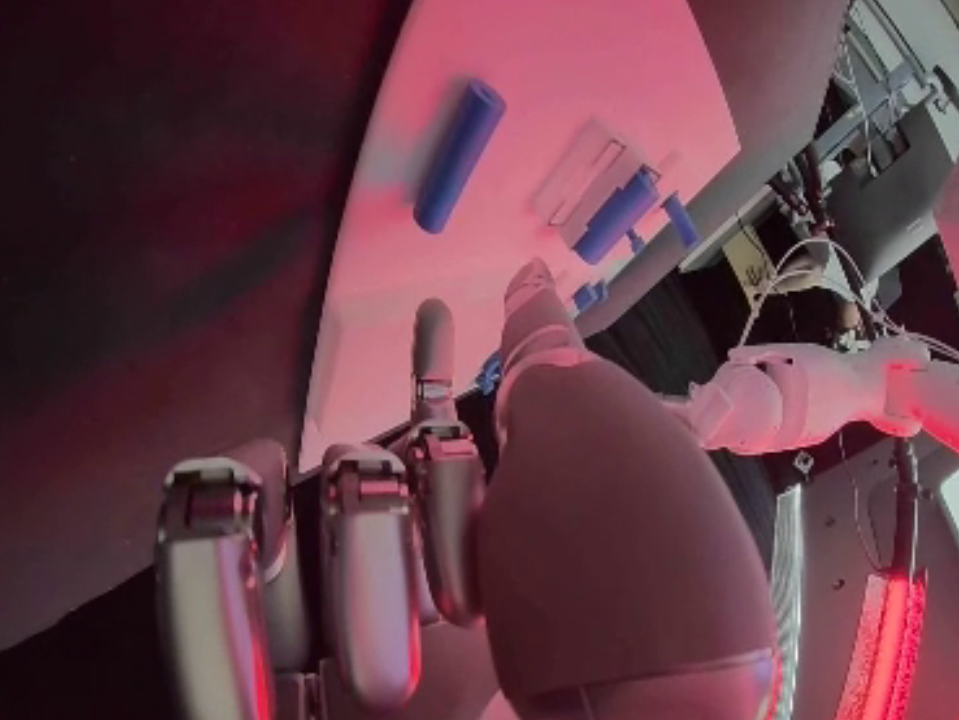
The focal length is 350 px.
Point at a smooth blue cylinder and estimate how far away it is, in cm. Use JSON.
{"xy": [479, 113], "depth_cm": 9.4}
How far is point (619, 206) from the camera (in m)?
0.186
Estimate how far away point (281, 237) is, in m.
0.107
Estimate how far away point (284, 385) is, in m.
0.181
